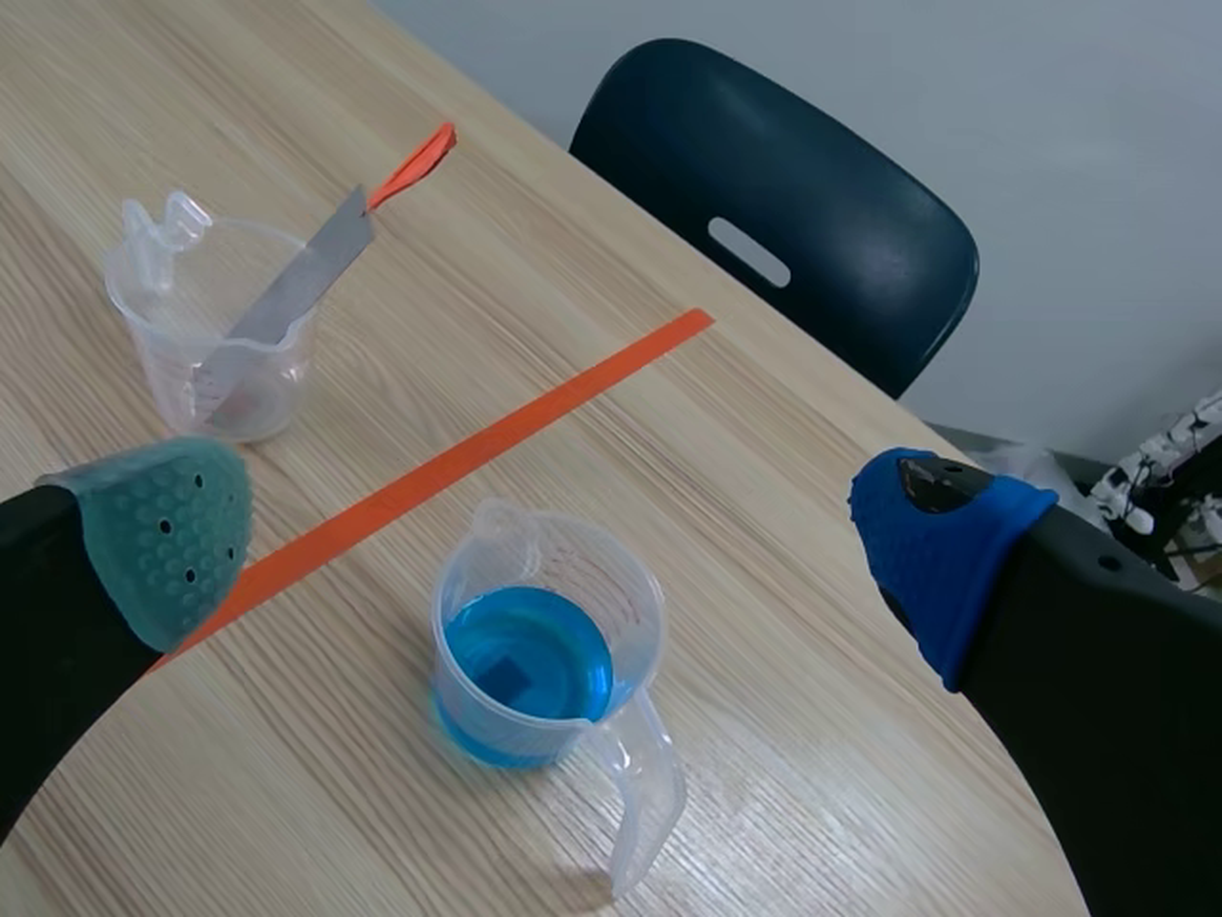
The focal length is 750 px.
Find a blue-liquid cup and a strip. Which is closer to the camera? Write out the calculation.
Blue-liquid cup: at (520, 554), depth ≈ 33.0 cm
Strip: at (346, 530), depth ≈ 38.5 cm
Comparison: 33.0 < 38.5
Closer to the camera: blue-liquid cup
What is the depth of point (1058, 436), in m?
1.699
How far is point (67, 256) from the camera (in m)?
0.440
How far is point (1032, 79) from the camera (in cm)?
111.9
